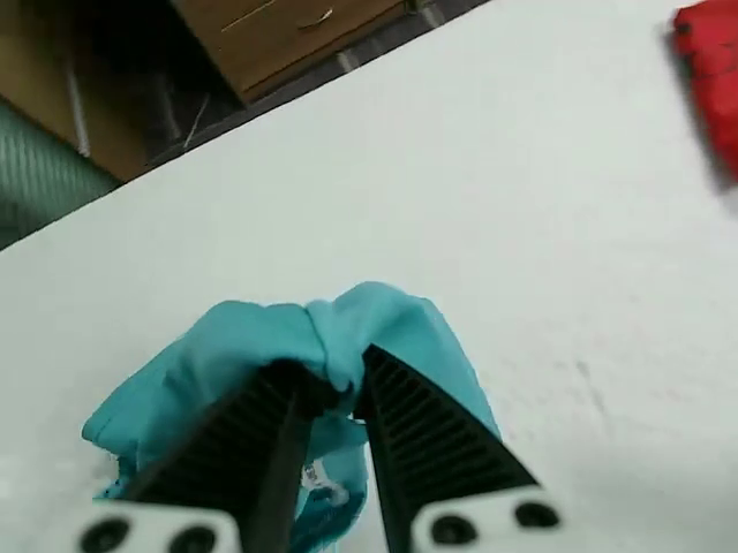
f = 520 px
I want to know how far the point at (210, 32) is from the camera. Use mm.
1195 mm

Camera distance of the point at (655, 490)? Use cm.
30 cm

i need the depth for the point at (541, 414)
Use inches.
13 in

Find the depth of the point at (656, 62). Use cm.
39 cm

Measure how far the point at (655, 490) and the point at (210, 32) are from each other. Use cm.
124 cm

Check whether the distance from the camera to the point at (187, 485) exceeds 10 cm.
nope

